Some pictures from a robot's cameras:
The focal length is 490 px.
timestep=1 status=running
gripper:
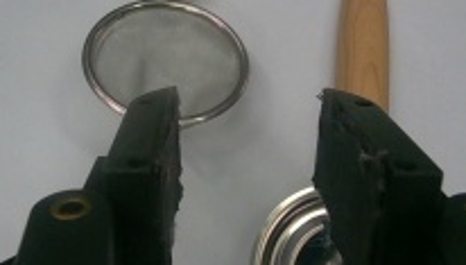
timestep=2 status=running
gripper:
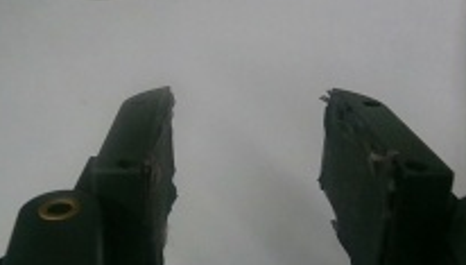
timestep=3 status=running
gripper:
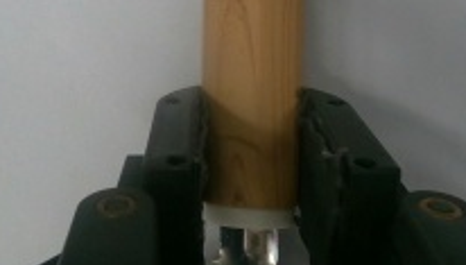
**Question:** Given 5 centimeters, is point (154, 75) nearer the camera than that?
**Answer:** nope

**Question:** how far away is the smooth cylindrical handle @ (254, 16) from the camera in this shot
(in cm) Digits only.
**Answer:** 8.9

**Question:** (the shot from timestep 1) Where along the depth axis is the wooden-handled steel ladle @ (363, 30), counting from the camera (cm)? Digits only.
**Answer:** 22.8

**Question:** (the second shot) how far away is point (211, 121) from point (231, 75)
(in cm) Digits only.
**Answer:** 2.4

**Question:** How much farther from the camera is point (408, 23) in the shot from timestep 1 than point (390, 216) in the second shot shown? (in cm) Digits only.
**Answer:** 17.6

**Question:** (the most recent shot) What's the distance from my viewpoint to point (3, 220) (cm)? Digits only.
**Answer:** 13.0

